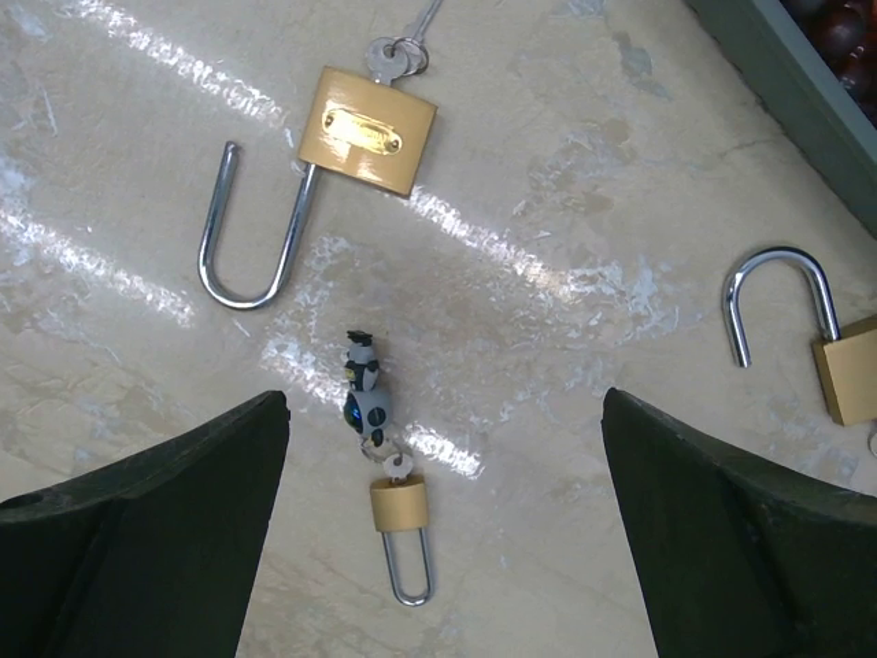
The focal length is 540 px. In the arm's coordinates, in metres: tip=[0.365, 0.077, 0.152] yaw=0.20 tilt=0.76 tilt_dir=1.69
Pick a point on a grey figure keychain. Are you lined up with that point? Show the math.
Grey figure keychain: pixel (367, 398)
Going straight down, the gripper lands at: (427, 340)
Offset right in the picture: about -0.031 m
Offset up in the picture: about -0.025 m
Picture right, in the arm's axes = (cos(yaw), sin(yaw)) = (cos(0.20), sin(0.20)) = (0.980, 0.199)
Picture up, in the arm's axes = (-sin(yaw), cos(yaw)) = (-0.199, 0.980)
Move = offset right * picture right + offset up * picture up = -0.031 * (0.980, 0.199) + (-0.025) * (-0.199, 0.980) = (-0.025, -0.031) m
Target = tip + move = (0.365, 0.077) + (-0.025, -0.031) = (0.340, 0.046) m
Length of the move = sqrt((-0.025)^2 + (-0.031)^2) = 0.040 m
Lined up (within 0.02 m)? 0.040 >= 0.02, so no
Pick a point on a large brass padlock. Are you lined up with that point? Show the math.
Large brass padlock: pixel (367, 130)
Going straight down, the gripper lands at: (427, 340)
Offset right in the picture: about -0.028 m
Offset up in the picture: about 0.102 m
Picture right, in the arm's axes = (cos(yaw), sin(yaw)) = (cos(0.20), sin(0.20)) = (0.980, 0.199)
Picture up, in the arm's axes = (-sin(yaw), cos(yaw)) = (-0.199, 0.980)
Move = offset right * picture right + offset up * picture up = -0.028 * (0.980, 0.199) + 0.102 * (-0.199, 0.980) = (-0.048, 0.094) m
Target = tip + move = (0.365, 0.077) + (-0.048, 0.094) = (0.317, 0.171) m
Length of the move = sqrt((-0.048)^2 + 0.094^2) = 0.106 m
Lined up (within 0.02 m)? 0.106 >= 0.02, so no
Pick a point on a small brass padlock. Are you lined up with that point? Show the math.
Small brass padlock: pixel (398, 507)
Going straight down, the gripper lands at: (427, 340)
Offset right in the picture: about -0.017 m
Offset up in the picture: about -0.089 m
Picture right, in the arm's axes = (cos(yaw), sin(yaw)) = (cos(0.20), sin(0.20)) = (0.980, 0.199)
Picture up, in the arm's axes = (-sin(yaw), cos(yaw)) = (-0.199, 0.980)
Move = offset right * picture right + offset up * picture up = -0.017 * (0.980, 0.199) + (-0.089) * (-0.199, 0.980) = (0.001, -0.091) m
Target = tip + move = (0.365, 0.077) + (0.001, -0.091) = (0.366, -0.014) m
Length of the move = sqrt(0.001^2 + (-0.091)^2) = 0.091 m
Lined up (within 0.02 m)? 0.091 >= 0.02, so no
